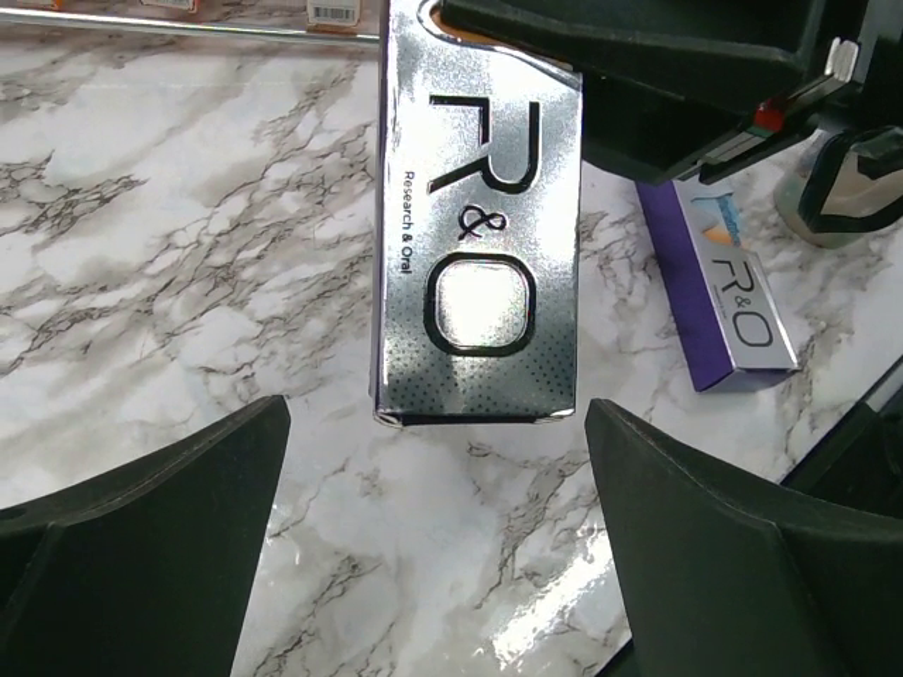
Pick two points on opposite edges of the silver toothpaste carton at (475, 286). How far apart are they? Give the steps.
Actual size: about 8.8 cm
Edge pixels: (472, 421), (483, 43)
Size in pixels = sqrt((483 - 472)^2 + (421 - 43)^2) = 378 px
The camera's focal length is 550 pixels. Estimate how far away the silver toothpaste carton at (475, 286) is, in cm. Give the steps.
Depth = focal length * actual size / size in pixels = 550 * 8.8 / 378 = 12.8 cm
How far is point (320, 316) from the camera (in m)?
0.324
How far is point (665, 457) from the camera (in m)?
0.099
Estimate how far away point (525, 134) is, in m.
0.130
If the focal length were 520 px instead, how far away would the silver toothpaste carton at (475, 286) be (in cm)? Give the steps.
Depth = focal length * actual size / size in pixels = 520 * 8.8 / 378 = 12.1 cm
